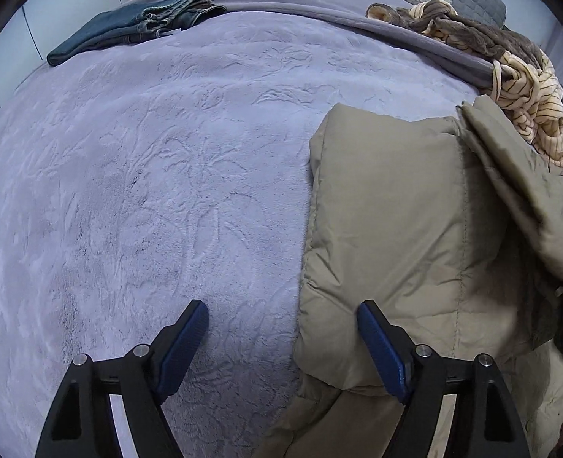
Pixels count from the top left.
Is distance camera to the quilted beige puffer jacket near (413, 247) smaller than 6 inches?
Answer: yes
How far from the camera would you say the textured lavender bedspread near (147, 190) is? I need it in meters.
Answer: It's about 0.129 meters away.
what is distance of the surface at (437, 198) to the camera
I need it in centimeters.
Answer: 11.9 centimeters or so.
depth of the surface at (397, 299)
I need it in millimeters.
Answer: The depth is 107 millimeters.
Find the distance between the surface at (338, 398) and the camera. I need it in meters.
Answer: The depth is 0.095 meters.
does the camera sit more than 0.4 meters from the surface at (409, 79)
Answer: no
